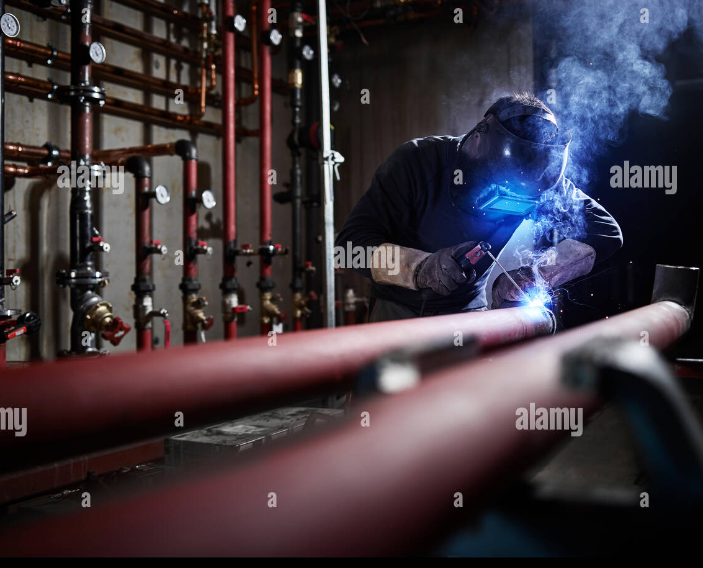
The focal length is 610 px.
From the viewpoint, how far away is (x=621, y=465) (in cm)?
253

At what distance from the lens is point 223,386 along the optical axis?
21.9 inches

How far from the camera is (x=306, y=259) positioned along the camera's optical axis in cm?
406

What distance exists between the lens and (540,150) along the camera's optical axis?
1271mm

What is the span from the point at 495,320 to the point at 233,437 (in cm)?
128

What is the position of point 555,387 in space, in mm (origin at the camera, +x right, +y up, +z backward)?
(166, -84, -492)

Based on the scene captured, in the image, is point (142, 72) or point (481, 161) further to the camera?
point (142, 72)

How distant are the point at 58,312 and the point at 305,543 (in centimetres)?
280

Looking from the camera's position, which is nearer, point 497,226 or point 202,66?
point 497,226

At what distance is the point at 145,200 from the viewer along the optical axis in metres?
2.77

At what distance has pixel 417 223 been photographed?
66.6 inches

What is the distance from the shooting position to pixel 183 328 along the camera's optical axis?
10.2 feet

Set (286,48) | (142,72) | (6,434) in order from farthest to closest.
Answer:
1. (286,48)
2. (142,72)
3. (6,434)

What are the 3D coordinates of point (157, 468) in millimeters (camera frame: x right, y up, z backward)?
(-685, -655, -2173)

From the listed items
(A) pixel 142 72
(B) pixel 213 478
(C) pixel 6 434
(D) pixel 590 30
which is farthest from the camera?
(A) pixel 142 72

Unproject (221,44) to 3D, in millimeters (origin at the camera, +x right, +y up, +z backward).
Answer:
(-708, 1304, -3347)

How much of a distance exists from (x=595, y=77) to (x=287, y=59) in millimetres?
2178

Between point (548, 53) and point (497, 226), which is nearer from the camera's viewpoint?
point (497, 226)

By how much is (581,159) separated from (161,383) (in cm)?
194

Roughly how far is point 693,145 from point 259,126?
271 cm

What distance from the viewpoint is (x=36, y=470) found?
200 centimetres

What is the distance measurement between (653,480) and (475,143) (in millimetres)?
1126

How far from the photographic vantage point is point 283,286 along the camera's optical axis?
4.13m
